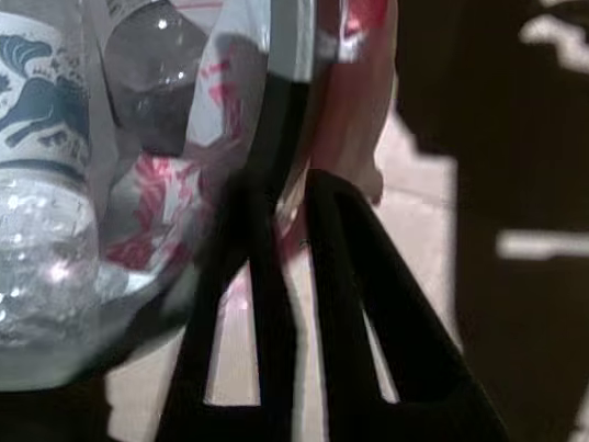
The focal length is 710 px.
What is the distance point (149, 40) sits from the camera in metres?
0.189

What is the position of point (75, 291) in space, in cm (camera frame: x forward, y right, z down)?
(20.9, -6.7, 2.1)

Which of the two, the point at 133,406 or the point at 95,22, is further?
the point at 133,406

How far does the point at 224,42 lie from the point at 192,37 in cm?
1.2

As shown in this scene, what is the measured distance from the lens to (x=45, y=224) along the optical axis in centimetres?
19.5

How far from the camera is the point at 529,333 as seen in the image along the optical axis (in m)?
0.503

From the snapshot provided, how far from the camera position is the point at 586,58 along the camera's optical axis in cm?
41.8

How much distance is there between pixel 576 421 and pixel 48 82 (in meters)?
0.470

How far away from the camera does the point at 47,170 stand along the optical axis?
0.191 m

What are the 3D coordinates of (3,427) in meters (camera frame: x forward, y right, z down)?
(0.585, -0.252, 0.178)

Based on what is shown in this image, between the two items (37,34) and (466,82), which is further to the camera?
(466,82)

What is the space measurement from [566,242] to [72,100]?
1.205 ft

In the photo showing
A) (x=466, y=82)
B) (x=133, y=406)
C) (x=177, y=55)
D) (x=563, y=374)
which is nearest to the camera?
(x=177, y=55)

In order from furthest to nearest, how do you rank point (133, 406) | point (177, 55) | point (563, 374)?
point (133, 406) → point (563, 374) → point (177, 55)

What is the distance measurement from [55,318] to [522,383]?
1.314 feet

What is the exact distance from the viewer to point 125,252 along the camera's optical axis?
0.209 m

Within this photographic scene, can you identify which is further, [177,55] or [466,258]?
[466,258]

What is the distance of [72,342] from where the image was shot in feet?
0.707

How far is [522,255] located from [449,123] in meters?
0.104

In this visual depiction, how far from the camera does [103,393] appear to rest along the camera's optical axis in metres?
0.600

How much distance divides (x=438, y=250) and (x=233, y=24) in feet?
1.111

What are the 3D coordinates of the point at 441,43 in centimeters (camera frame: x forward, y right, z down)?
(42.9, 8.6, -10.7)

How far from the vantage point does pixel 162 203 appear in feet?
0.644
